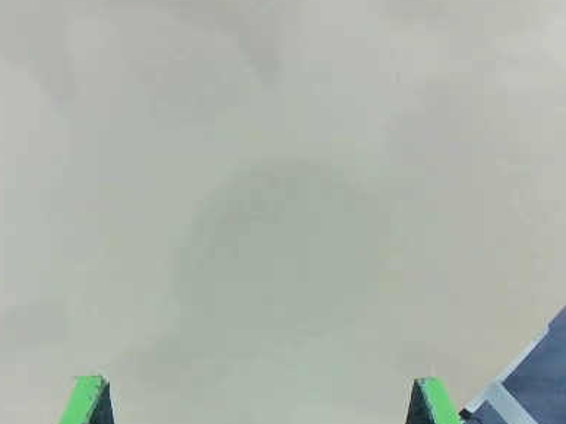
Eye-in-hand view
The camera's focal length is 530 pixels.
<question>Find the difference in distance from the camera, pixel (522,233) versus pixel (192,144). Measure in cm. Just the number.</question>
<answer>4.8</answer>
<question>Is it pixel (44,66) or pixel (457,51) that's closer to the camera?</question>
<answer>pixel (44,66)</answer>
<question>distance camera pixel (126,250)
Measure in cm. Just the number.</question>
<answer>24.9</answer>
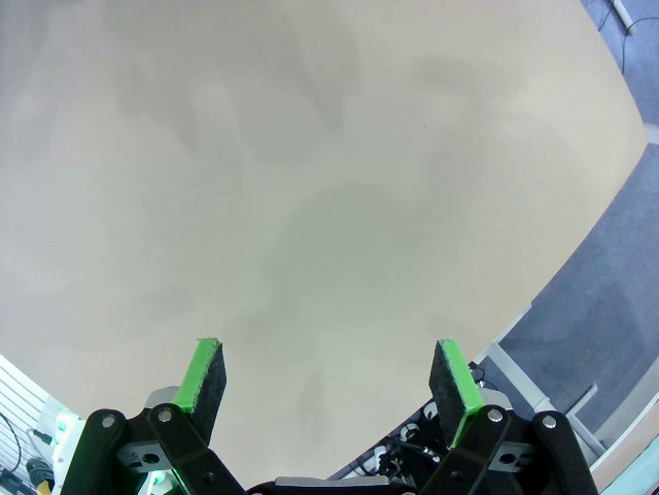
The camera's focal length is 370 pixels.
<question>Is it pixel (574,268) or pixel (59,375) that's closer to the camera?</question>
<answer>pixel (59,375)</answer>
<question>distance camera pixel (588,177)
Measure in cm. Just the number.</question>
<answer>28.0</answer>
